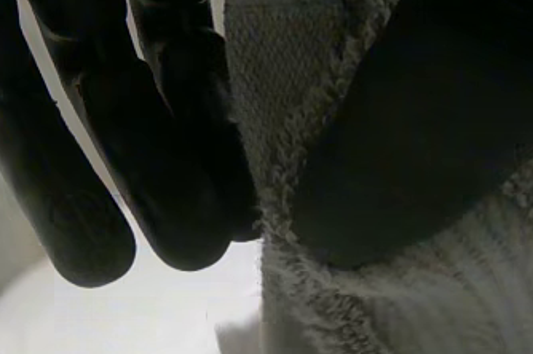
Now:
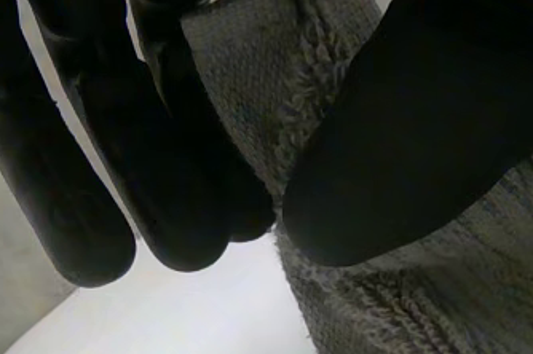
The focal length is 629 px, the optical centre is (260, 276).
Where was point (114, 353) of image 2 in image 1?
[103, 296]
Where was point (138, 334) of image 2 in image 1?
[122, 283]
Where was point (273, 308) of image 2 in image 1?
[220, 271]
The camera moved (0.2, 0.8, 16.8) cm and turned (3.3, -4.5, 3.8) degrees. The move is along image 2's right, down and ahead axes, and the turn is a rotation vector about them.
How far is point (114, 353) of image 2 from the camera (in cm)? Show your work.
Match in image 1: (103, 296)
Lens distortion: small
With the camera's turn undone = (103, 296) rotated by (-3.3, 4.5, -3.8) degrees = (157, 340)
Parallax in x = 157 − 114 = 43 px
Pixels from centre = 157 − 260 = -103 px
Depth = (focal length × move right − pixels from centre × move ahead) ÷ parallax = (629 × 0.2 − (-103) × 16.8) ÷ 43 = (125.8 − (-1730.4)) ÷ 43 = 1856.2 ÷ 43 = 43.2 cm
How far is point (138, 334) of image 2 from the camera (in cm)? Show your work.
Match in image 1: (122, 283)
Lens distortion: small
With the camera's turn undone = (122, 283) rotated by (-3.3, 4.5, -3.8) degrees = (175, 326)
Parallax in x = 175 − 138 = 37 px
Pixels from centre = 175 − 260 = -85 px
Depth = (focal length × move right − pixels from centre × move ahead) ÷ parallax = (629 × 0.2 − (-85) × 16.8) ÷ 37 = (125.8 − (-1428)) ÷ 37 = 1553.8 ÷ 37 = 42.0 cm
